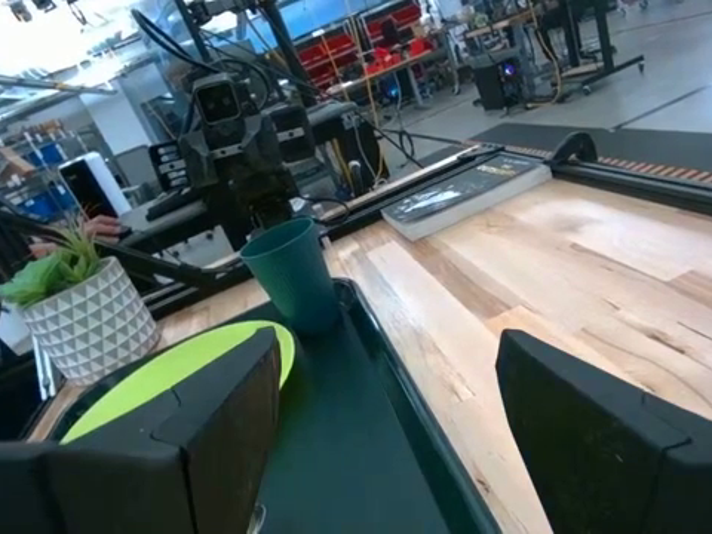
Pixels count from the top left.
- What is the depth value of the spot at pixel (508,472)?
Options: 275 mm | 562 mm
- 275 mm
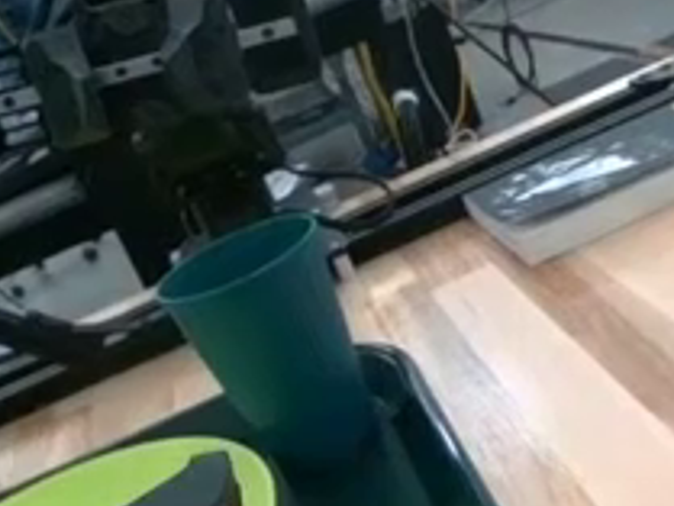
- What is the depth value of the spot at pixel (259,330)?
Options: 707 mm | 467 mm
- 467 mm
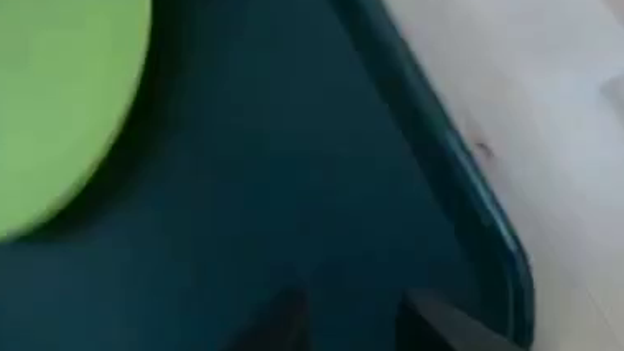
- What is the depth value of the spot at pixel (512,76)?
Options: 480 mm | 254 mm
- 254 mm
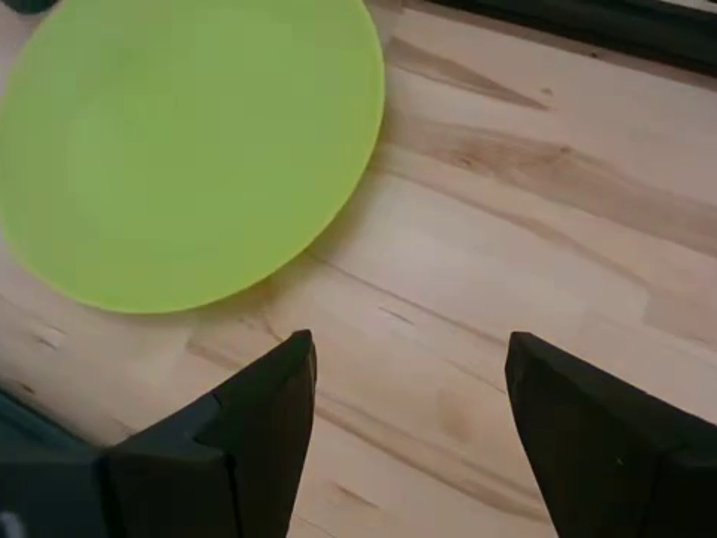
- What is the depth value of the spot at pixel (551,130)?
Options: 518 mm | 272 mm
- 272 mm
